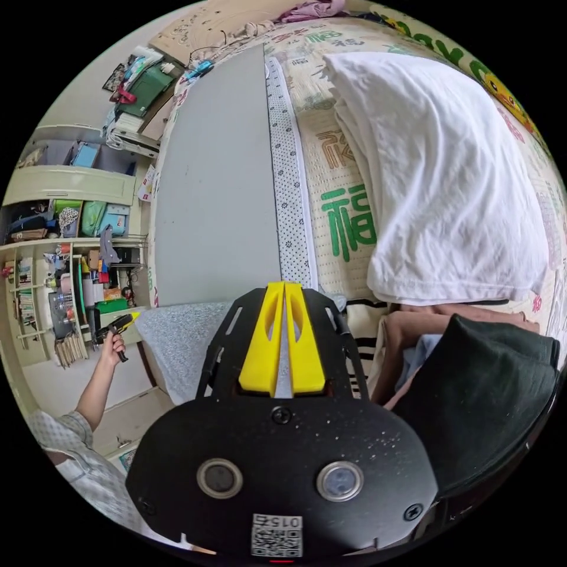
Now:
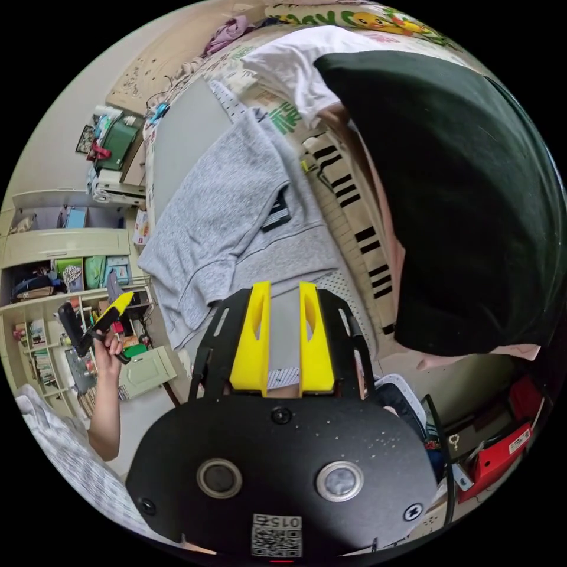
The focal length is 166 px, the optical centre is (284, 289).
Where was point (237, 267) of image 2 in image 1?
hidden
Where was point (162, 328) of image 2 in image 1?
[147, 291]
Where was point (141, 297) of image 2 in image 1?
[133, 254]
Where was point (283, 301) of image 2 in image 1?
hidden
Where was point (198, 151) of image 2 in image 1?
[220, 180]
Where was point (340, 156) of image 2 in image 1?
[372, 353]
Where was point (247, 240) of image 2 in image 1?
hidden
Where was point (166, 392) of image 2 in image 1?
[137, 348]
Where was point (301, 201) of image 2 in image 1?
hidden
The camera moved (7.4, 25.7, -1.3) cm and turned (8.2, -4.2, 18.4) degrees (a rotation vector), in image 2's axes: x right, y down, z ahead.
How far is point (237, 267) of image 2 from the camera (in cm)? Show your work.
In image 1: hidden, so can't triangulate
Depth by eye ≈ 29.5 cm
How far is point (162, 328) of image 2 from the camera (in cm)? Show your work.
In image 1: (147, 291)
Lens distortion: too large to triangulate
Depth by eye ≈ 152.2 cm
